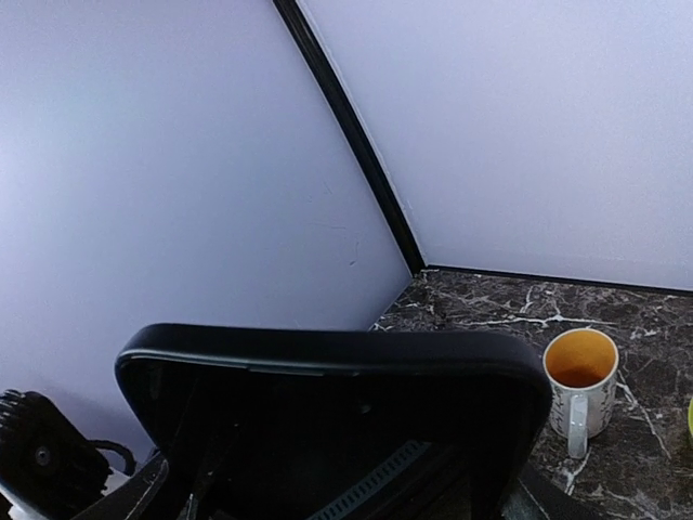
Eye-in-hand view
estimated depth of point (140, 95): 50 centimetres.
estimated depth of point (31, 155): 40 centimetres.
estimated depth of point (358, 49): 63 centimetres.
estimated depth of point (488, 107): 53 centimetres.
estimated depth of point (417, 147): 69 centimetres.
